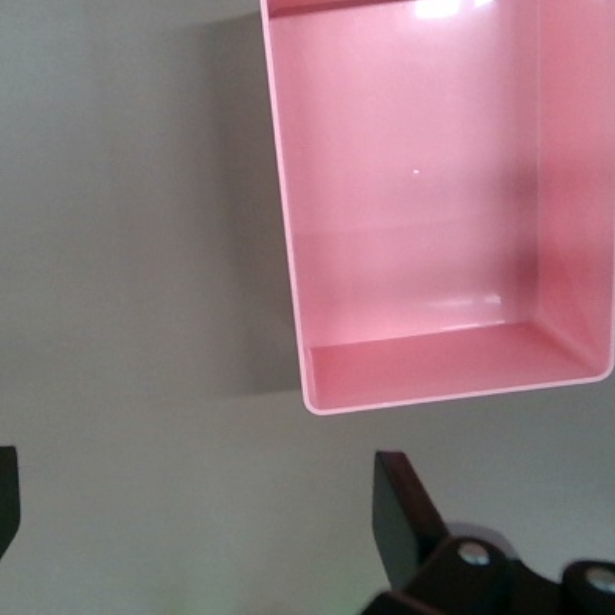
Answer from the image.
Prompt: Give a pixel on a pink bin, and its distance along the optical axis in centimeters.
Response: x=440, y=380, 49.2 cm

